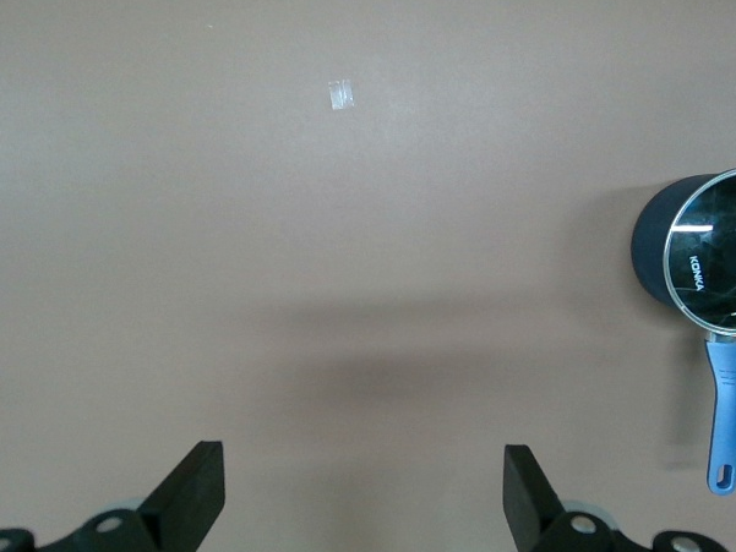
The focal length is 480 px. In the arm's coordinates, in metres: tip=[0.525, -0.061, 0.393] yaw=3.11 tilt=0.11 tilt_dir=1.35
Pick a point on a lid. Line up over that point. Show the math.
Lid: at (725, 242)
Going straight down, the gripper lands at: (393, 261)
Error right in the picture ≈ 0.323 m
Error up in the picture ≈ 0.027 m
Picture right, in the arm's axes = (cos(yaw), sin(yaw)) = (cos(3.11), sin(3.11)) = (-1.000, 0.032)
Picture up, in the arm's axes = (-sin(yaw), cos(yaw)) = (-0.032, -1.000)
Move = error right × picture right + error up × picture up = 0.323 × (-1.000, 0.032) + 0.027 × (-0.032, -1.000) = (-0.324, -0.017) m
Goal = tip + move = (0.525, -0.061) + (-0.324, -0.017) = (0.201, -0.078) m
Length of the move = √((-0.324)² + (-0.017)²) = 0.324 m
Lined up before the move (within 0.02 m)? 0.324 ≥ 0.02, so no
